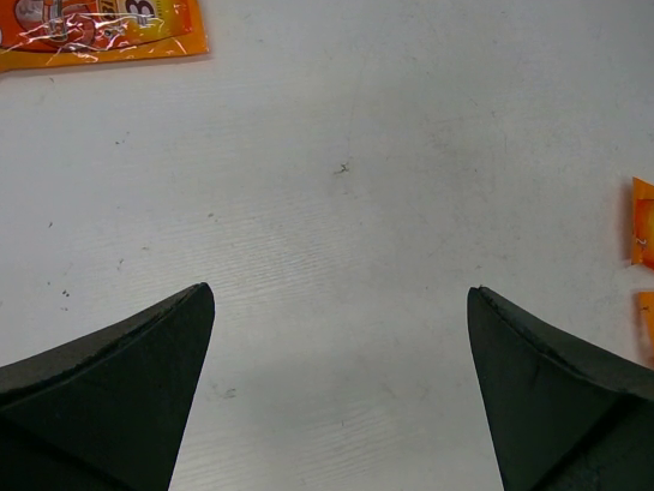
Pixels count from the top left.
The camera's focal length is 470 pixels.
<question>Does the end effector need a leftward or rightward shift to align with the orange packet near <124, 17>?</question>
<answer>Left</answer>
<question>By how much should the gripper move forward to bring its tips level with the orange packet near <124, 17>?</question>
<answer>0.261 m</answer>
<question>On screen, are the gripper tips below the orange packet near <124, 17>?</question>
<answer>Yes</answer>
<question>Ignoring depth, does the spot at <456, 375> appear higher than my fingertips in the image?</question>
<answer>No</answer>
